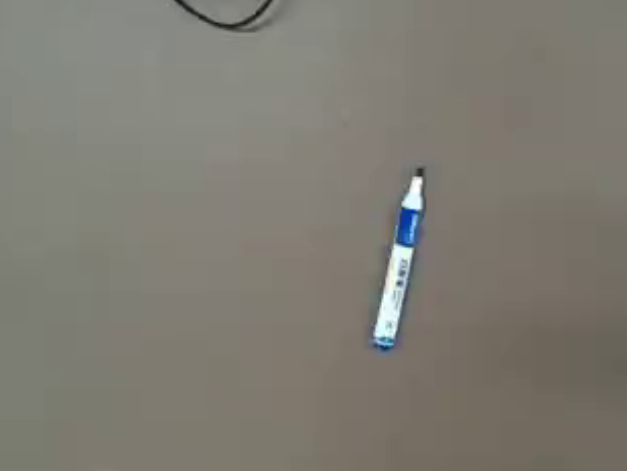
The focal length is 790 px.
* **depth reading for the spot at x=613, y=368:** 56.9 cm.
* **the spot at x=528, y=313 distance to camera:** 57.4 cm.
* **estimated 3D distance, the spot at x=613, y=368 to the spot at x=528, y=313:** 7.7 cm.
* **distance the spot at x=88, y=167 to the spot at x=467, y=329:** 30.9 cm.
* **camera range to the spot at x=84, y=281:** 62.3 cm.
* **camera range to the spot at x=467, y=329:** 58.2 cm.
